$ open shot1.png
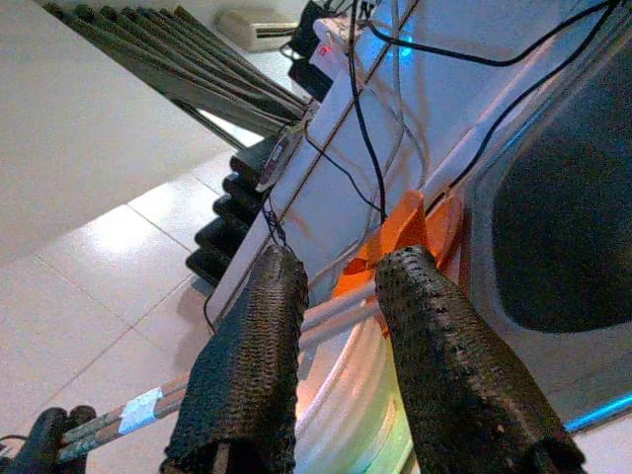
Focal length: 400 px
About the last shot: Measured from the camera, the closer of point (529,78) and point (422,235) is point (422,235).
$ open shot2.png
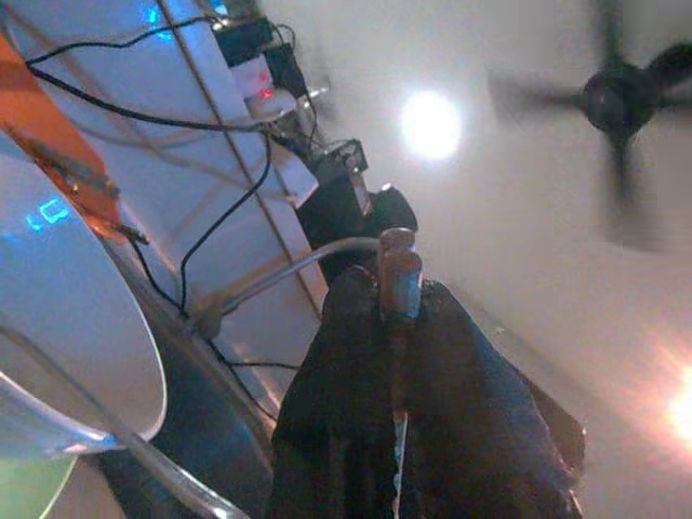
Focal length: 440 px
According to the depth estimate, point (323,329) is 8 centimeters from the camera.
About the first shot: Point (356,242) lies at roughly 65 centimeters from the camera.
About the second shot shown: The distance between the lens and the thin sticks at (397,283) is 8 centimeters.
